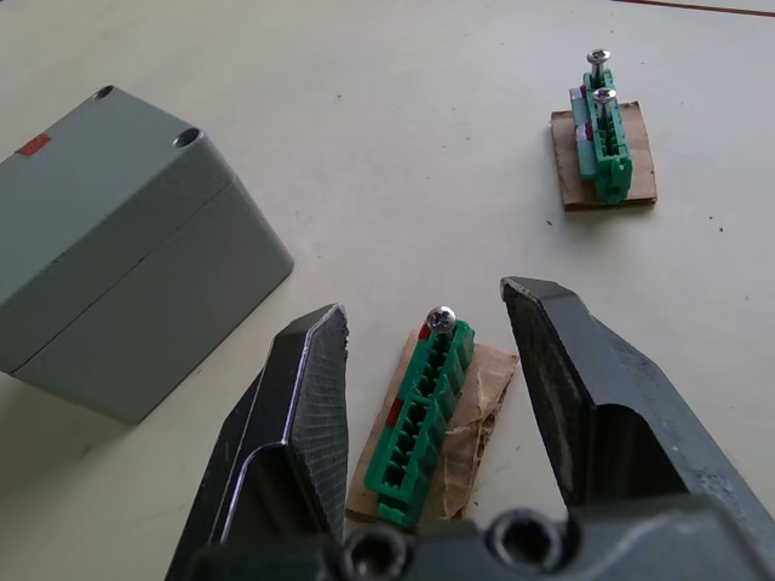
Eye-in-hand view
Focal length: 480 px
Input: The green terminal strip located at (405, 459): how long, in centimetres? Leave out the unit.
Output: 4.6
